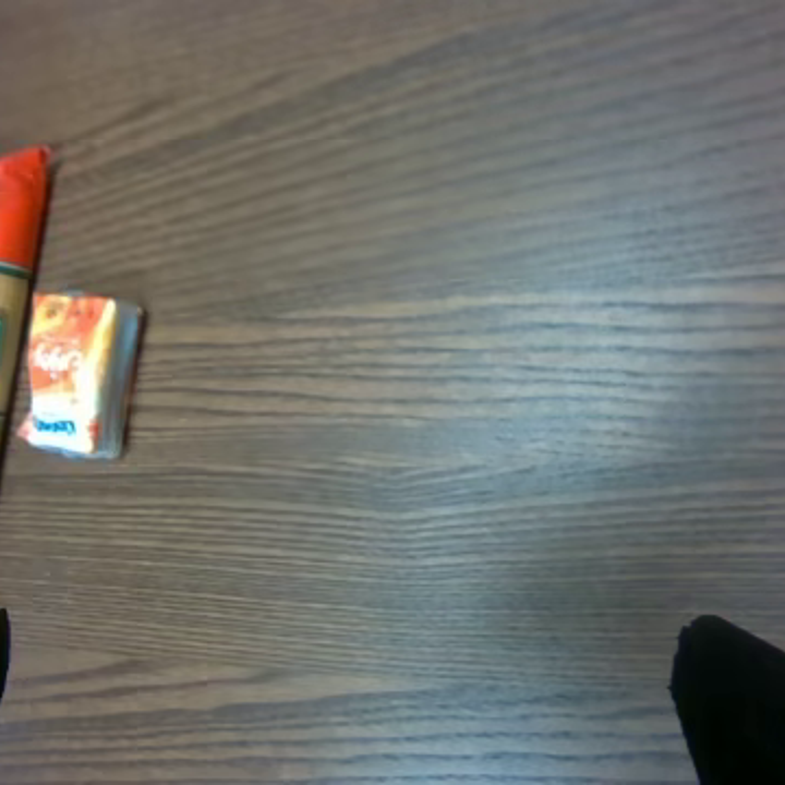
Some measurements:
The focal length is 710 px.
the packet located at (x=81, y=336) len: 7.5cm
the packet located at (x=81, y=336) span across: 4.7cm
